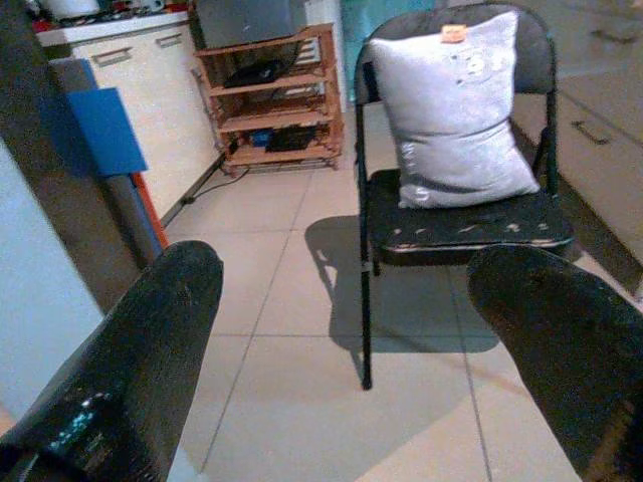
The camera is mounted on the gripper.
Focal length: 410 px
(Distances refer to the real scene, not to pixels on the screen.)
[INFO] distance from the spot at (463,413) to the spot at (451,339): 0.19 meters
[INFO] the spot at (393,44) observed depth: 0.80 meters
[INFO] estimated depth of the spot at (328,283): 1.22 meters
